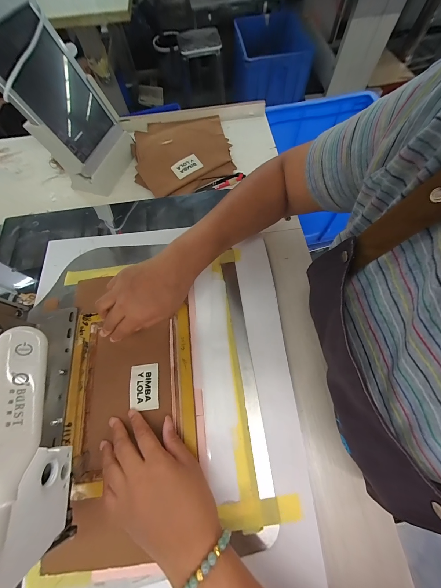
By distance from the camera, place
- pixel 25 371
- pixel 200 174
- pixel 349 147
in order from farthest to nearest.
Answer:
pixel 200 174 → pixel 349 147 → pixel 25 371

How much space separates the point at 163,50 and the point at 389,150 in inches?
99.35

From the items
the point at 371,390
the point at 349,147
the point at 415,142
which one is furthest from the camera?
the point at 349,147

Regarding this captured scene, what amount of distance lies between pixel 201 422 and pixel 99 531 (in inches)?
6.32

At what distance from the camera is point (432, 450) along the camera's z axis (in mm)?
166

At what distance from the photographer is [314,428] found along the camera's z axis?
29.2cm

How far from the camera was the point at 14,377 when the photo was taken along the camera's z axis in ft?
0.479

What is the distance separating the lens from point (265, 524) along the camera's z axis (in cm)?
24.7

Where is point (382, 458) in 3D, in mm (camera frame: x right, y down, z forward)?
(143, 146, 194)

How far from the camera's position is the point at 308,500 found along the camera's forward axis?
258mm

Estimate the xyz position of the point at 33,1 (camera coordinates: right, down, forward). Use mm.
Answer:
(-278, -436, 327)

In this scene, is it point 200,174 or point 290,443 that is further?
point 200,174

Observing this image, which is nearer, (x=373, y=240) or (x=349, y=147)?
(x=373, y=240)

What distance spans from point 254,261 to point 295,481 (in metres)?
0.305

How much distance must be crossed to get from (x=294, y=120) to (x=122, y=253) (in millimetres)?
646

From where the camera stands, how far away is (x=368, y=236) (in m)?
0.210

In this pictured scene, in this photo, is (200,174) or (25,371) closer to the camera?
(25,371)

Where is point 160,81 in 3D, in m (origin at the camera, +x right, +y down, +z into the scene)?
(-0.524, -1.858, 1.920)

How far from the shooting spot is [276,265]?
38.5 cm

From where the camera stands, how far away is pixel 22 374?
0.150 meters

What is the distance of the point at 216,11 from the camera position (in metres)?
1.784

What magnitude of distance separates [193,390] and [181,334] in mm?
80

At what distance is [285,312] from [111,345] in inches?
10.69
